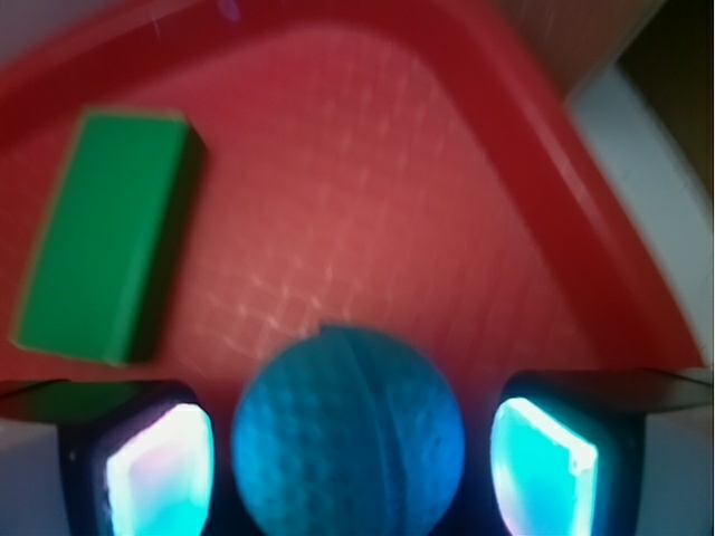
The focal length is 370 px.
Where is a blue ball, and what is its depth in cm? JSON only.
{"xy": [349, 429], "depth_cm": 5.9}
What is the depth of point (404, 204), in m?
0.100
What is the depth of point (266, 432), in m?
0.061
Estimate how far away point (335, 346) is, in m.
0.066
